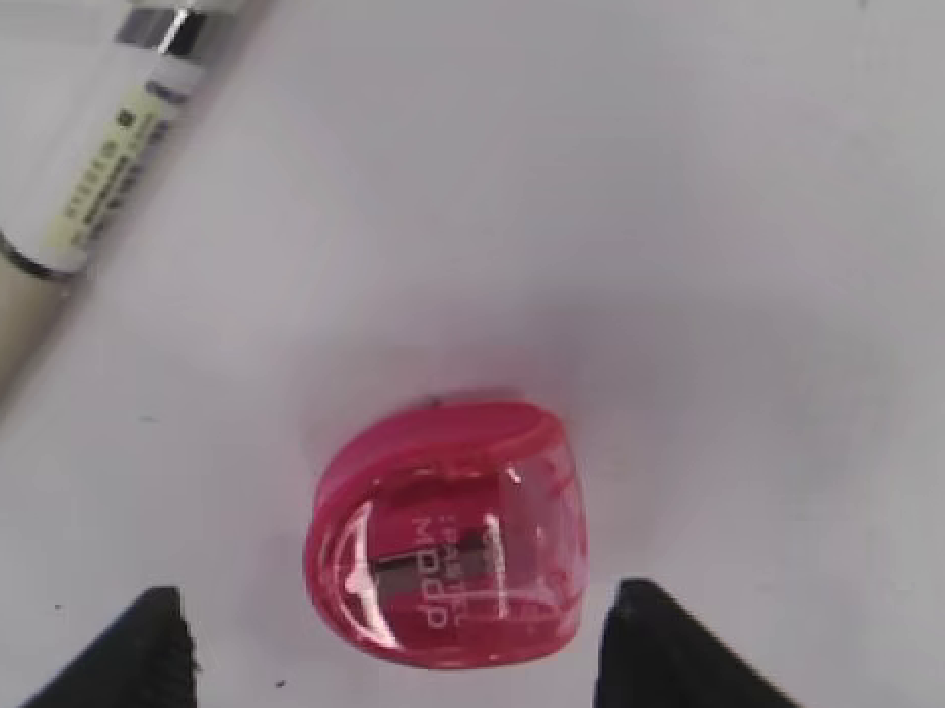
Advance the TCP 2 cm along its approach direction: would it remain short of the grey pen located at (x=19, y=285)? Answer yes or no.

Yes

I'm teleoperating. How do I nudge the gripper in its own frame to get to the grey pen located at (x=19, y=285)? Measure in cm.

left: 4.9, up: 3.2 and forward: 3.1

